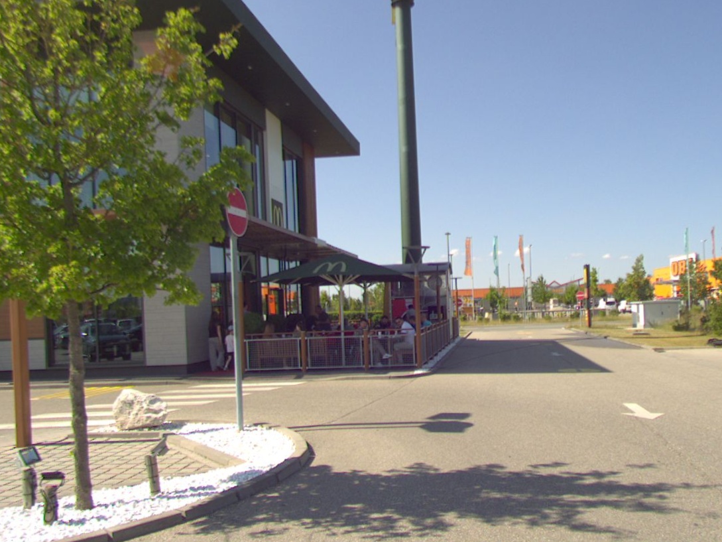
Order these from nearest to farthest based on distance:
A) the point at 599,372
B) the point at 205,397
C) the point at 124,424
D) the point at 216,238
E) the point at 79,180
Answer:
the point at 79,180 < the point at 216,238 < the point at 124,424 < the point at 205,397 < the point at 599,372

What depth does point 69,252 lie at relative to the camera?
16.0 ft

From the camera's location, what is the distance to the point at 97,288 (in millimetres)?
5466

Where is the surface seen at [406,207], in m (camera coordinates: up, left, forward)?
(2.97, -2.28, 32.13)

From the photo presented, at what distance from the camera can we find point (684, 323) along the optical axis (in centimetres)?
3511

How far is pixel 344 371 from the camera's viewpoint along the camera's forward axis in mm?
16949

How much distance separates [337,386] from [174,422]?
497 centimetres

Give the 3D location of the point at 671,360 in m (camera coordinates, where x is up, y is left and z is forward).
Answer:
(-2.48, -8.96, 18.26)

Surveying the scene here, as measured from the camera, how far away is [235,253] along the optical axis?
839 cm

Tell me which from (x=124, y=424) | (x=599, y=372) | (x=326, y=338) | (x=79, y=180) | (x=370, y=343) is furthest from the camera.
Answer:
(x=326, y=338)

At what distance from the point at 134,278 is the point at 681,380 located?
11.5 meters

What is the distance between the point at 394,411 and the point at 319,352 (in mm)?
7226

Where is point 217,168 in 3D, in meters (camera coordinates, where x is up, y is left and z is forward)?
(0.79, 1.14, 5.49)

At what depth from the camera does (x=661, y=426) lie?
770cm

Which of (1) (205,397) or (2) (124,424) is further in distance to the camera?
(1) (205,397)

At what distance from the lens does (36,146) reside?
4.99 meters

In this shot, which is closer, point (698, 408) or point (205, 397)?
point (698, 408)

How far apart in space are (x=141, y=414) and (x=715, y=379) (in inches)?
424

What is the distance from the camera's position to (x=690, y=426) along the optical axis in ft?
24.9

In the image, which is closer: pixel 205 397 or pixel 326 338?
pixel 205 397

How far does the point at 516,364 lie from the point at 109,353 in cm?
1688

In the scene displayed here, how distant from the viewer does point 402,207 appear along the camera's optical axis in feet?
106

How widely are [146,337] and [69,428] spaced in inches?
301
